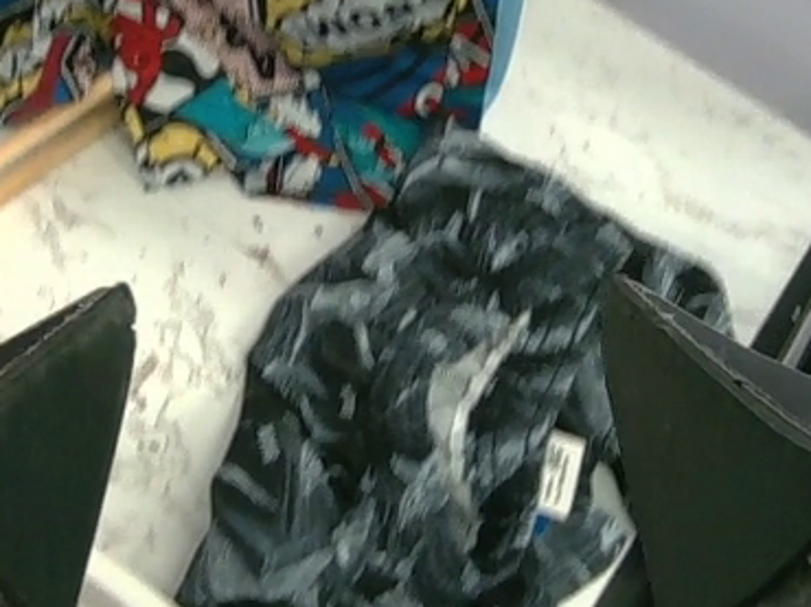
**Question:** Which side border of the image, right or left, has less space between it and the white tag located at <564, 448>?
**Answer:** right

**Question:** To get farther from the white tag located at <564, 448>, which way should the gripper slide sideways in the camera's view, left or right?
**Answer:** left

